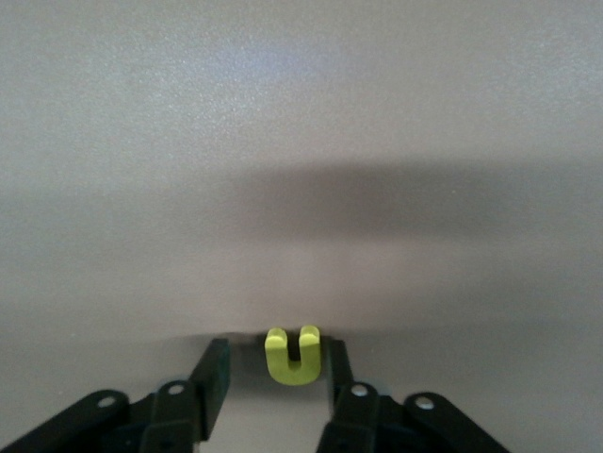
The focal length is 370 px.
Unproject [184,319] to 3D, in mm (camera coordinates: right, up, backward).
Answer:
(-53, -40, -161)

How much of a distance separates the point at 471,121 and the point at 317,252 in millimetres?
78

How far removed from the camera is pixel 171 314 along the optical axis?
0.16 m

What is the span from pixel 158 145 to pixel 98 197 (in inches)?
1.35

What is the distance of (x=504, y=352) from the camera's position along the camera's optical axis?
15.9 cm

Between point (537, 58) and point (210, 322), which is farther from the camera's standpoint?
point (210, 322)

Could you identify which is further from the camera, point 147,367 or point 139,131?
point 147,367

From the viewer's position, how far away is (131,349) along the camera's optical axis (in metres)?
0.17

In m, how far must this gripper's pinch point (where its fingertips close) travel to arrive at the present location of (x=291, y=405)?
0.02

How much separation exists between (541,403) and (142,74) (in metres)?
0.22

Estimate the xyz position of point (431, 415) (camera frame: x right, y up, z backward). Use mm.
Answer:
(36, -53, -102)

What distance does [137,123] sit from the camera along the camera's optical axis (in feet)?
0.47

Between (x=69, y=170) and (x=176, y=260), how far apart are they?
0.06 m

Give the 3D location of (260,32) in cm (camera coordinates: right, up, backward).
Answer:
(-1.6, 7.2, -13.4)

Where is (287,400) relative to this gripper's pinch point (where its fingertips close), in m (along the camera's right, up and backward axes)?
(0.003, -0.020, -0.004)

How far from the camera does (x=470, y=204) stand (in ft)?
0.48

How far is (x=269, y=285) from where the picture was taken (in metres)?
0.16

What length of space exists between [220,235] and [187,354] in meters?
0.06

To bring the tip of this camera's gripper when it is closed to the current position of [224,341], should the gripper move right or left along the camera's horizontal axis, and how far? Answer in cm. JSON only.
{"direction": "left", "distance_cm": 2.3}

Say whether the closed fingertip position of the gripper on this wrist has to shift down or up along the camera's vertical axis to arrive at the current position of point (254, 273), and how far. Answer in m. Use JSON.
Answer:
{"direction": "up", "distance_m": 0.041}

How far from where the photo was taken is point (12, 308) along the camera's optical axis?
0.532 ft

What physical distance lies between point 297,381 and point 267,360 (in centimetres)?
1.6

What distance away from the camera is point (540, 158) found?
14.0cm

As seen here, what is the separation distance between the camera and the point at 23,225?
0.15 m
